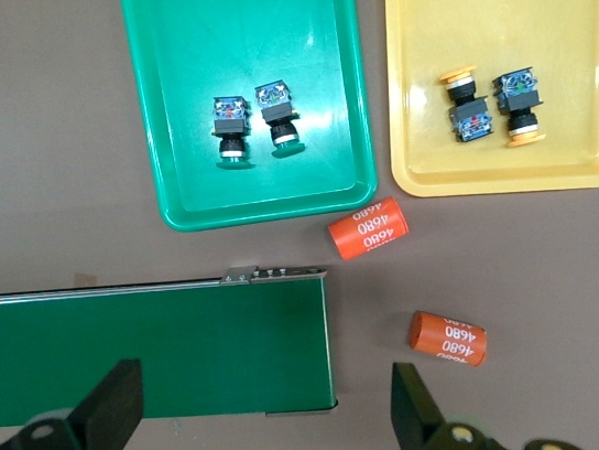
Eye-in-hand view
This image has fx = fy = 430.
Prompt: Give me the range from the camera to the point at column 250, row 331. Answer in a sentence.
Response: The estimated depth of the point at column 250, row 331 from the camera is 464 millimetres.

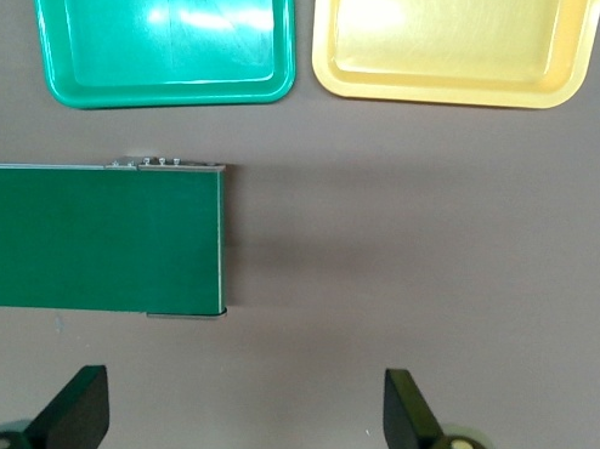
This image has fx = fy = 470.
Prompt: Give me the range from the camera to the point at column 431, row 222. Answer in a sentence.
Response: The estimated depth of the point at column 431, row 222 from the camera is 525 millimetres.

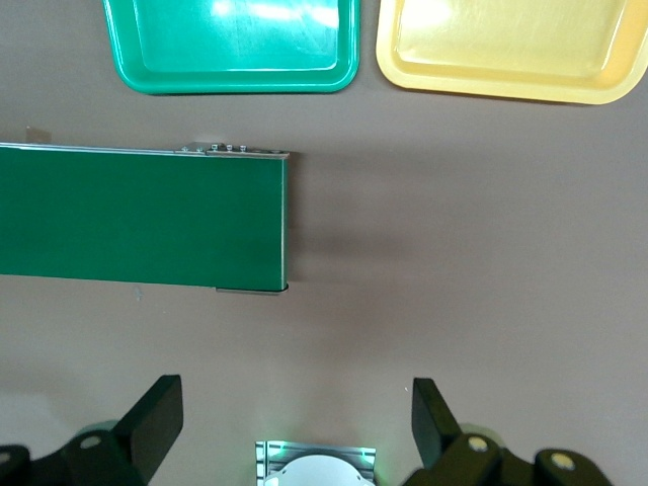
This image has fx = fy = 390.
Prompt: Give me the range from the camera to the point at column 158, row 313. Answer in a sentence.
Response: The estimated depth of the point at column 158, row 313 from the camera is 551 millimetres.

